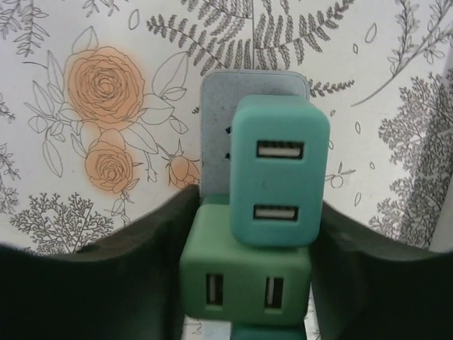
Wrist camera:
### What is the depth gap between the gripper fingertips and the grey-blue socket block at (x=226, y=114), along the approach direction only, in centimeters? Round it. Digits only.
1

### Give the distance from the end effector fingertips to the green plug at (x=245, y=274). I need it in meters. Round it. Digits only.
0.06

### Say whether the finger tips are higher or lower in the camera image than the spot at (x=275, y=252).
higher

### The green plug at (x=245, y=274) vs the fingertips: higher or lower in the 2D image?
lower

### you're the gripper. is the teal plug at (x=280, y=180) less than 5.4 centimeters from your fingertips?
no

